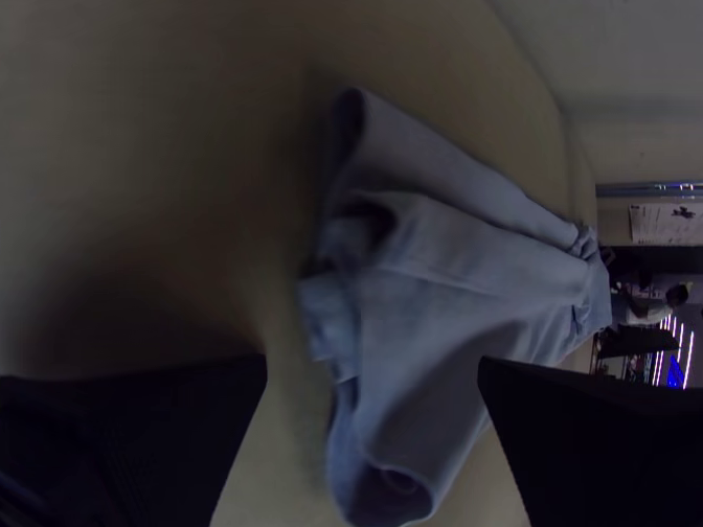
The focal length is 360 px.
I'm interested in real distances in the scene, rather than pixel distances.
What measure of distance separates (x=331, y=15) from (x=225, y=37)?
0.057 meters

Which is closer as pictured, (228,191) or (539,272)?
(228,191)

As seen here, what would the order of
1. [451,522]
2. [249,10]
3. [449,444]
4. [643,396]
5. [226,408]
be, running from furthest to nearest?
[451,522] → [449,444] → [249,10] → [226,408] → [643,396]

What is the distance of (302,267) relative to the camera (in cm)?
12.8

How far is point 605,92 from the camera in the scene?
402mm

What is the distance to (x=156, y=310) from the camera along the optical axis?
9.2 cm

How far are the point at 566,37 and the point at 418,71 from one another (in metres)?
0.303

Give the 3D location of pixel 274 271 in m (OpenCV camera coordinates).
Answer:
(-0.026, 0.003, 0.121)

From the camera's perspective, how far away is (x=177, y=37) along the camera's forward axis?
8.8 cm

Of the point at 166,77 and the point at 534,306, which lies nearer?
the point at 166,77

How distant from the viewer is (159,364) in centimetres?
9.2

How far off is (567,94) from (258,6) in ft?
1.694

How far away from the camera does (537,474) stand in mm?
66

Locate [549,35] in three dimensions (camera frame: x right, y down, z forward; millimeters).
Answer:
(231, -277, 319)

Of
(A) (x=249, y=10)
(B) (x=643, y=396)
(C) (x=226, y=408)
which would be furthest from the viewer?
(A) (x=249, y=10)

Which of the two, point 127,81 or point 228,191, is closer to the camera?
point 127,81

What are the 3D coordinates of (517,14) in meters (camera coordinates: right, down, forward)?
(0.178, -0.280, 0.299)

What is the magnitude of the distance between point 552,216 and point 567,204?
17.4 cm

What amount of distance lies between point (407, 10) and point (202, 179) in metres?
0.162

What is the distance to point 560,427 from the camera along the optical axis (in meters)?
0.061

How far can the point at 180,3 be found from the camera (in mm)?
86

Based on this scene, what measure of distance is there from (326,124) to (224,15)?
0.197ft

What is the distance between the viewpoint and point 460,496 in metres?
0.236
